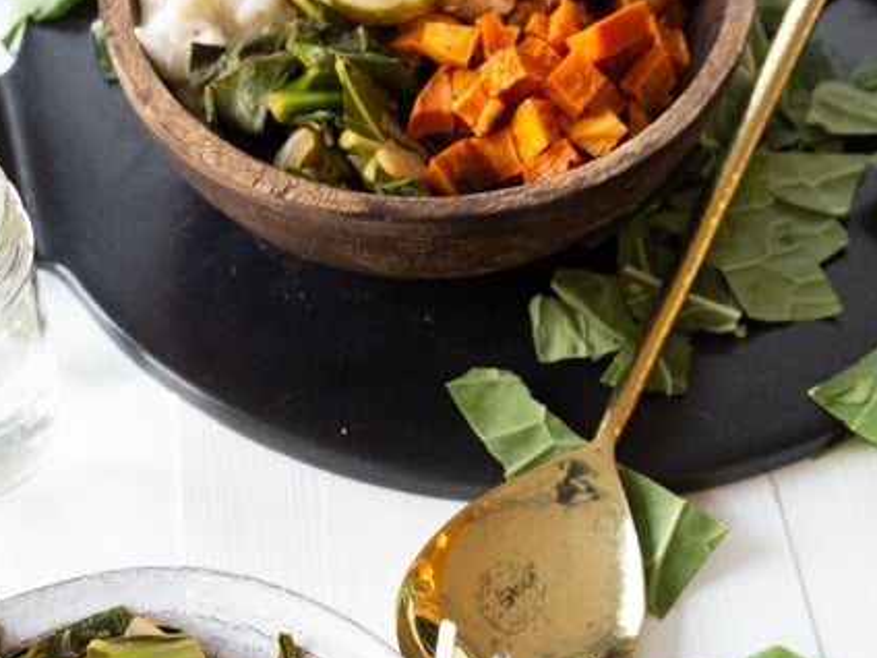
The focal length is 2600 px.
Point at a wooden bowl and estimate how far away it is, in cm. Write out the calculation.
Pixel: (474, 214)
Endpoints: (114, 52), (747, 34)
Size in the image = √((747 - 114)² + (52 - 34)²) = 633 px
Physical size ≈ 16.9 cm
Depth = focal length · physical size / size in the image = 2600 · 16.9 / 633 = 69.4 cm
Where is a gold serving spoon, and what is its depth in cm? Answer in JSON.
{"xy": [563, 522], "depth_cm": 67.3}
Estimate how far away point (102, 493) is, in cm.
71.0
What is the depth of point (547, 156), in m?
0.70
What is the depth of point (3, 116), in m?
0.79
